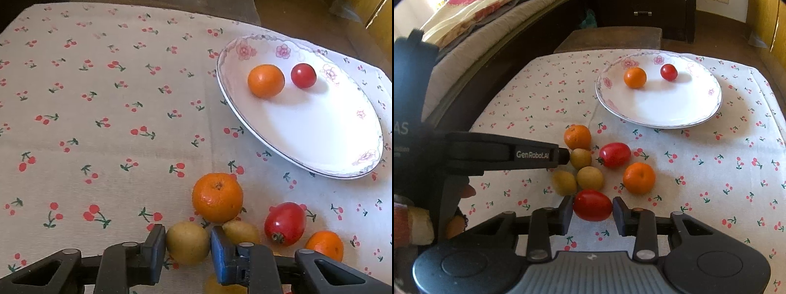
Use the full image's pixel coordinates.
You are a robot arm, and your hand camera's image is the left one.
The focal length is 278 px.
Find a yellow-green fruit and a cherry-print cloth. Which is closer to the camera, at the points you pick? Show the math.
Yellow-green fruit: pixel (188, 242), depth ≈ 14.3 cm
Cherry-print cloth: pixel (61, 126), depth ≈ 20.3 cm
Depths: 14.3 < 20.3
Answer: yellow-green fruit
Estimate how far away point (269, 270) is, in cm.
8.3
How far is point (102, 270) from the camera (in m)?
0.082
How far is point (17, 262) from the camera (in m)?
0.146
